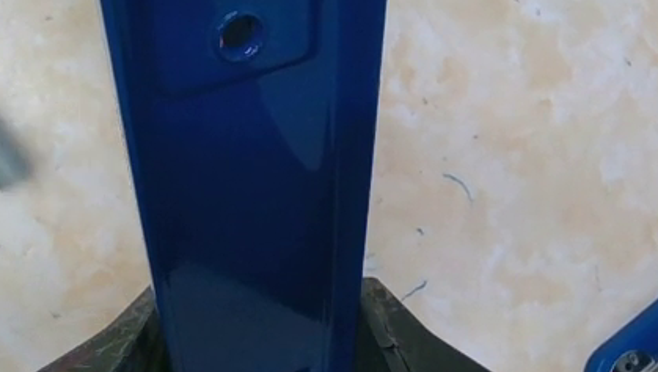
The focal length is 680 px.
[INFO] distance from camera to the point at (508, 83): 313 millimeters
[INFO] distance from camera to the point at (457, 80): 305 millimeters
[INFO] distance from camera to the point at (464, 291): 305 millimeters
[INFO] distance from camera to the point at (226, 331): 107 millimeters
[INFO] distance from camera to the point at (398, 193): 295 millimeters
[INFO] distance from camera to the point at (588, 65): 327 millimeters
